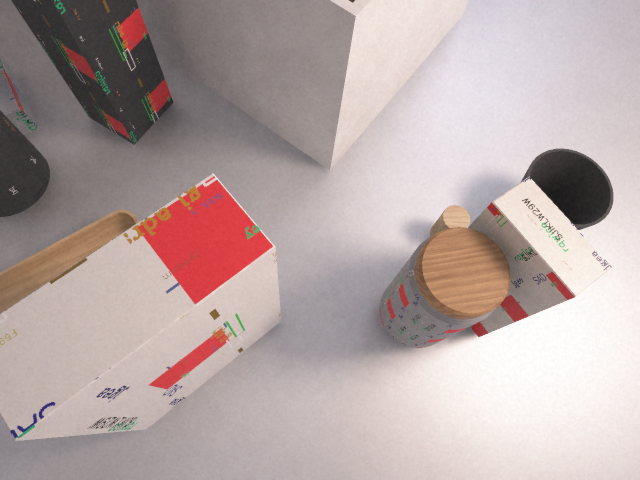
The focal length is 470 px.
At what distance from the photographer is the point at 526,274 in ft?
1.141

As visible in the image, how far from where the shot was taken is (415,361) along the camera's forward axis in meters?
0.464

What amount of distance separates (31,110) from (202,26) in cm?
23.4

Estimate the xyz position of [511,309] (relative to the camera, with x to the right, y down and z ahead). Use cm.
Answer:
(16.0, 5.8, 39.2)

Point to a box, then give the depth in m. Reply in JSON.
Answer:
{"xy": [139, 320], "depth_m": 0.245}

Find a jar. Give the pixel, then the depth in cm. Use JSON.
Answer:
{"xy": [445, 287], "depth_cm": 33.6}

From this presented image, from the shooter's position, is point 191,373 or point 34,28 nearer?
point 191,373

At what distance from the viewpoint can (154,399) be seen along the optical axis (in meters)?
0.354

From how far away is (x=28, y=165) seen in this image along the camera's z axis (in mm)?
461

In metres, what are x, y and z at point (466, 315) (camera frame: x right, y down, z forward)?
(0.103, 0.053, 0.331)

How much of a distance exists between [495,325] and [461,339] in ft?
0.170

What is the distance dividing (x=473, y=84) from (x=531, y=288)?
1.094ft

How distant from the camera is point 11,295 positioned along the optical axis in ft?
1.505

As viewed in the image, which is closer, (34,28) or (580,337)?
(34,28)

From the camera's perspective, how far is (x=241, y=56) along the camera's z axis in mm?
463

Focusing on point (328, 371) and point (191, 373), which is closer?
point (191, 373)

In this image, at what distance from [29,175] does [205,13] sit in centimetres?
23.6

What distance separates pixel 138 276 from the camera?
25.3 cm

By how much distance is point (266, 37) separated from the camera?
1.354 feet
